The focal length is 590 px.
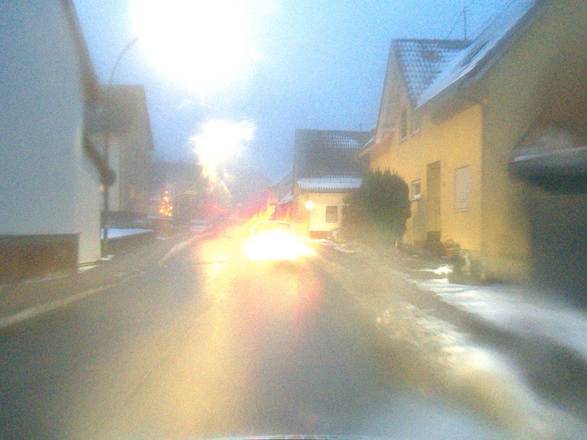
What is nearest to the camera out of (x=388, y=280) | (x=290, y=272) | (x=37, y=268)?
(x=37, y=268)

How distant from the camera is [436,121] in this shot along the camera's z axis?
1884 cm

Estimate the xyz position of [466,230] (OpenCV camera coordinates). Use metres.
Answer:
(4.68, 0.26, 16.03)

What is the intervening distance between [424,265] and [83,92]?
945 cm

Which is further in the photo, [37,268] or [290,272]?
[290,272]

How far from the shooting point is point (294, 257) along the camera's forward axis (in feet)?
56.2

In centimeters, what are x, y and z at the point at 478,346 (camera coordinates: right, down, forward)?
(215, 139, 690)

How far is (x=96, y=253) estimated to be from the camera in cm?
1701

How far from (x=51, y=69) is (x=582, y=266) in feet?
36.9

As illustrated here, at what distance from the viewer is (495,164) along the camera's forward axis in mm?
14447

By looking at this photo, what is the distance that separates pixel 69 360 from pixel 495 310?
685 centimetres

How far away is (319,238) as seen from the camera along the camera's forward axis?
37397 mm

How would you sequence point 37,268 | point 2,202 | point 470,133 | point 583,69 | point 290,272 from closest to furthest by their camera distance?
point 583,69 → point 2,202 → point 37,268 → point 470,133 → point 290,272

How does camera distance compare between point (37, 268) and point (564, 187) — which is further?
point (37, 268)

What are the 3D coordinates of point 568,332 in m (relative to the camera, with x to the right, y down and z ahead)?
(3.69, 1.43, 8.00)

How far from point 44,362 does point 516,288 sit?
1034 cm

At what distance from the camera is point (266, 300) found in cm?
1698

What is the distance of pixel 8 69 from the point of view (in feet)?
37.7

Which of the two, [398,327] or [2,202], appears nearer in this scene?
[398,327]

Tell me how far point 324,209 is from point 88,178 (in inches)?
896

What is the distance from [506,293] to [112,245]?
46.9 ft

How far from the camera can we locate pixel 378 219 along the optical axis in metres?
19.6

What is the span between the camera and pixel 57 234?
13290 mm
